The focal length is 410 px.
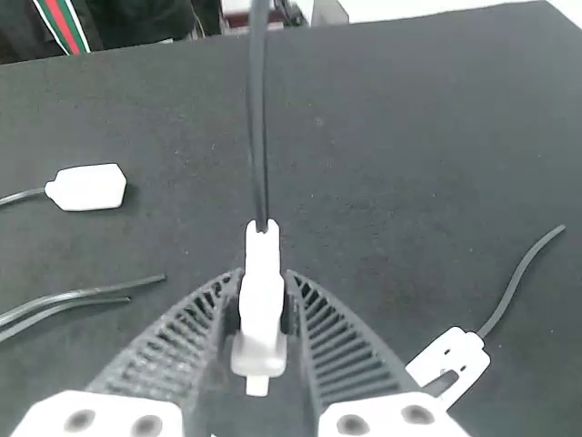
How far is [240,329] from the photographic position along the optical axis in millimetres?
120

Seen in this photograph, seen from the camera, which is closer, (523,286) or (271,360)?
(271,360)

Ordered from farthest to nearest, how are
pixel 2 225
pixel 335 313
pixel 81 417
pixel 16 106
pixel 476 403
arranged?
pixel 16 106
pixel 2 225
pixel 476 403
pixel 335 313
pixel 81 417

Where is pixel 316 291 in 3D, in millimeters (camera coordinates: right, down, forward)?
(4, 21, 115)

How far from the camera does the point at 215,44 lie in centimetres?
42.7

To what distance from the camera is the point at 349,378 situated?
0.086m

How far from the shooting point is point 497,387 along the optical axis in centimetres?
24.3

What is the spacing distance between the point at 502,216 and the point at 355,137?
133 millimetres

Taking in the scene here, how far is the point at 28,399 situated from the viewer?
238 millimetres

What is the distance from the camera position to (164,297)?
0.893 ft

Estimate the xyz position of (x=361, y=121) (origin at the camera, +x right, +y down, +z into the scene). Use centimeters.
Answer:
(5.4, -8.7, 36.6)

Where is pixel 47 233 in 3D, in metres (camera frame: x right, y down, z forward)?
(-0.184, 0.011, 0.299)

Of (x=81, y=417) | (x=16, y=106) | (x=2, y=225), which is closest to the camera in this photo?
(x=81, y=417)

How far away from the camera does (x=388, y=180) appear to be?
328 millimetres

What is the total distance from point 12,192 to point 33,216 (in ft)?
0.108

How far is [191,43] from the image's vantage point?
0.427 metres

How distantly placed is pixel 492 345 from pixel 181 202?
23.7cm

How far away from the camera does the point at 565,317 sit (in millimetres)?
267

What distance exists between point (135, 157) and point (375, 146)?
200 millimetres

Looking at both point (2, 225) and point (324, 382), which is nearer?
point (324, 382)

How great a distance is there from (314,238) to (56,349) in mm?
179

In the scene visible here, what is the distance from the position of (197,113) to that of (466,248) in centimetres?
25.2
